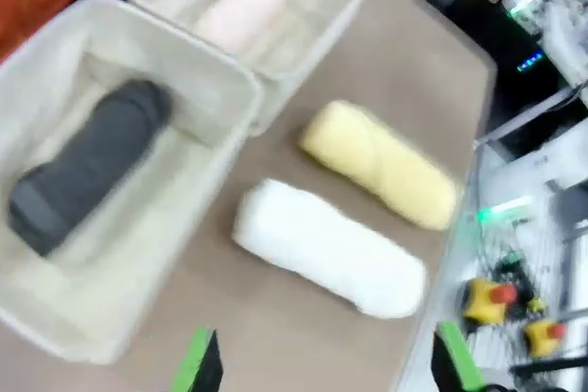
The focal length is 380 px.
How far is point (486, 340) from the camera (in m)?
0.736
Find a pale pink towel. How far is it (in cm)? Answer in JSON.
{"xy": [243, 6], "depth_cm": 42.7}
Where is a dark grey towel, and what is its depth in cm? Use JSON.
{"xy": [89, 165], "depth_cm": 30.1}
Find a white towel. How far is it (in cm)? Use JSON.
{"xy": [328, 248], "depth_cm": 38.3}
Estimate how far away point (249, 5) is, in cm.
43.3
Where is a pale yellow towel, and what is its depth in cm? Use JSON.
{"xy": [379, 165], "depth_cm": 46.1}
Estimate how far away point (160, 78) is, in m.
0.358
